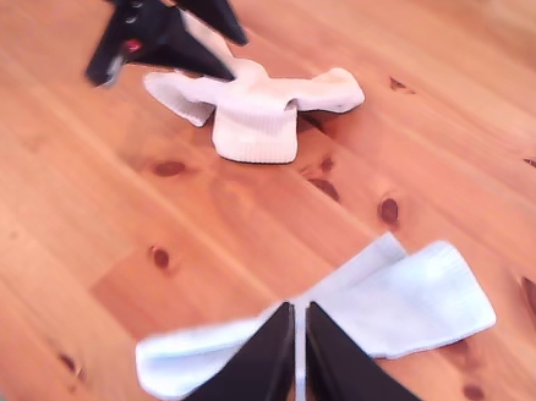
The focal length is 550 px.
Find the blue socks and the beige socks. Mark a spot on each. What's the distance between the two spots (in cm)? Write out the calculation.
Blue socks: pixel (405, 298), depth: about 39.8 cm
Beige socks: pixel (258, 110), depth: about 44.8 cm
Difference across the image: about 18.0 cm
Depth difference = 44.8 - 39.8 = 5.0 cm
Straight-line distance = sqrt(difference across the image^2 + depth difference^2) = sqrt(18.0^2 + 5.0^2) = 18.7 cm
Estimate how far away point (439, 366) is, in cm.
38.6
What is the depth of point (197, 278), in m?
0.418
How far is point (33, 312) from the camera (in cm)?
40.4
